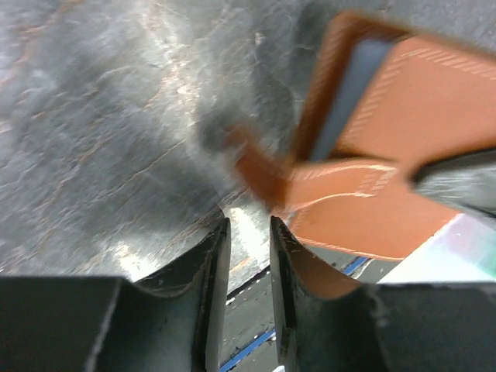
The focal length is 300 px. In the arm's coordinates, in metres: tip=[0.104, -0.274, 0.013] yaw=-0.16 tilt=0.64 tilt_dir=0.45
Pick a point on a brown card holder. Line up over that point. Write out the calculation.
Brown card holder: at (424, 111)
Where the gripper would land: (239, 218)
Offset right in the picture ≈ 0.041 m
Offset up in the picture ≈ 0.062 m
Picture right, in the arm's axes = (cos(yaw), sin(yaw)) = (cos(-0.16), sin(-0.16)) = (0.987, -0.159)
Picture up, in the arm's axes = (-sin(yaw), cos(yaw)) = (0.159, 0.987)
Move = offset right × picture right + offset up × picture up = 0.041 × (0.987, -0.159) + 0.062 × (0.159, 0.987) = (0.050, 0.055) m
New position = tip + move = (0.104, -0.274) + (0.050, 0.055) = (0.154, -0.219) m
Length of the move = √(0.050² + 0.055²) = 0.074 m
Lined up already (within 0.02 m)? 0.074 ≥ 0.02, so no
